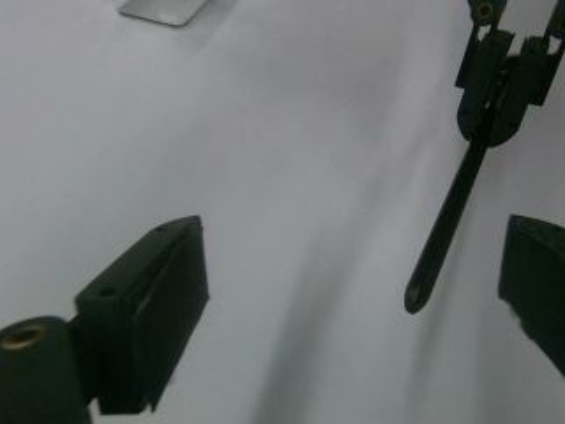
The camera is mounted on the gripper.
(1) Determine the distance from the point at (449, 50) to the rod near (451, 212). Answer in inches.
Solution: Roughly 7.0 inches.
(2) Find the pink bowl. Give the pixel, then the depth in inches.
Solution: Not in the image.
